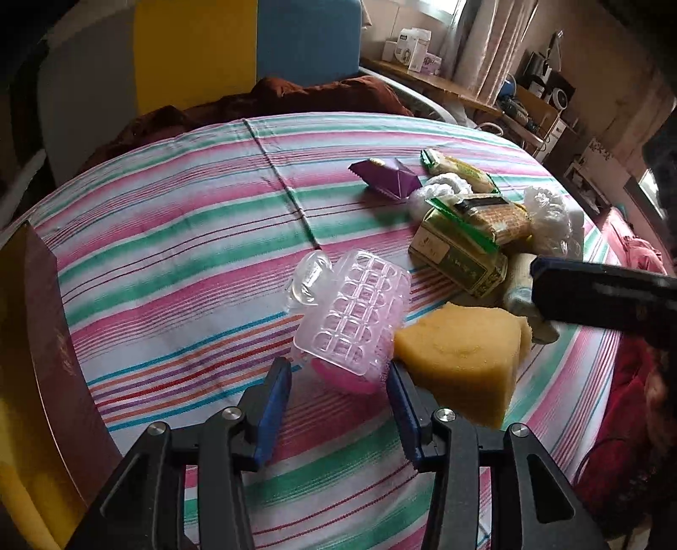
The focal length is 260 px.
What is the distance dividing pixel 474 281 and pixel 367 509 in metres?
0.161

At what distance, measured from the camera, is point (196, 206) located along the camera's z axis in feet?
0.585

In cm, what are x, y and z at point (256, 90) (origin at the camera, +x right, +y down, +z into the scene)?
(-21.1, -54.0, 50.1)

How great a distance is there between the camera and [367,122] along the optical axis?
1.062 ft

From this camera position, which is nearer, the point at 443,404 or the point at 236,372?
the point at 443,404

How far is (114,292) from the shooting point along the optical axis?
0.422 feet

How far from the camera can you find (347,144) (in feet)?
0.885

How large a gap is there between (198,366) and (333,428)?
0.076 metres

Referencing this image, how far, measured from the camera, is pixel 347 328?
104 millimetres

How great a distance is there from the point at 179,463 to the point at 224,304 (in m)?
0.095

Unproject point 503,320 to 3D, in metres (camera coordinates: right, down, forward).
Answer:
(0.082, 0.012, 0.109)

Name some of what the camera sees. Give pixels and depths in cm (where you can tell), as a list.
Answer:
- purple packet [384, 178]: 20.3 cm
- maroon box [54, 350]
- striped tablecloth [190, 237]: 16.2 cm
- yellow sponge [460, 359]: 9.5 cm
- green box [456, 254]: 16.7 cm
- clear pink plastic grid-patterned container [353, 314]

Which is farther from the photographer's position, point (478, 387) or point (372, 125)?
point (372, 125)

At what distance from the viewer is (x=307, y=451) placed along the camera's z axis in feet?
0.350

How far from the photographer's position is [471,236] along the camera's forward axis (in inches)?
6.19

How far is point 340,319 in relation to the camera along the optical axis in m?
0.106

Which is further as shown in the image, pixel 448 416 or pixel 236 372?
pixel 236 372

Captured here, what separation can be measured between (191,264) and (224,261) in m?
0.024
